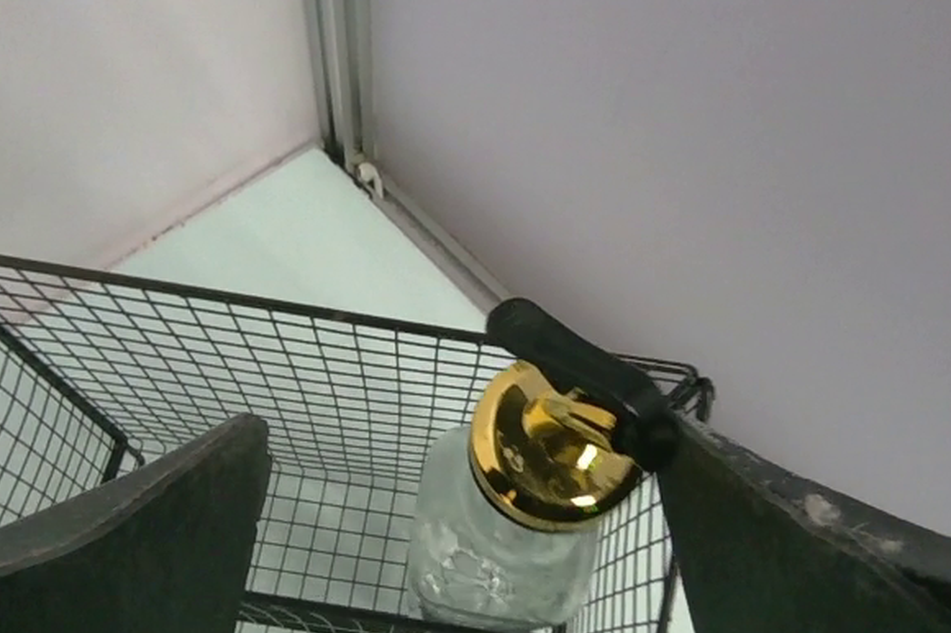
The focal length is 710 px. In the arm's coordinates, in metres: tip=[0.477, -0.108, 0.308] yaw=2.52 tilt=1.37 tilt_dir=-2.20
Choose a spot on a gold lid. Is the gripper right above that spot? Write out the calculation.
Gold lid: at (551, 473)
Where the gripper would land: (439, 614)
Error right in the image: about 0.017 m
Error up in the image: about -0.012 m (as if seen from straight overhead; perspective puts the point's pixel above the landing spot)
Image right, in the arm's axes = (cos(yaw), sin(yaw)) = (cos(2.52), sin(2.52)) = (-0.813, 0.582)
Image up, in the arm's axes = (-sin(yaw), cos(yaw)) = (-0.582, -0.813)
Move = error right * image right + error up * image up = 0.017 * (-0.813, 0.582) + (-0.012) * (-0.582, -0.813) = (-0.007, 0.020) m
Target = tip + move = (0.477, -0.108) + (-0.007, 0.020) = (0.470, -0.088) m
Distance to move = sqrt((-0.007)^2 + 0.020^2) = 0.021 m
Lined up (within 0.02 m)? 0.021 >= 0.02, so no
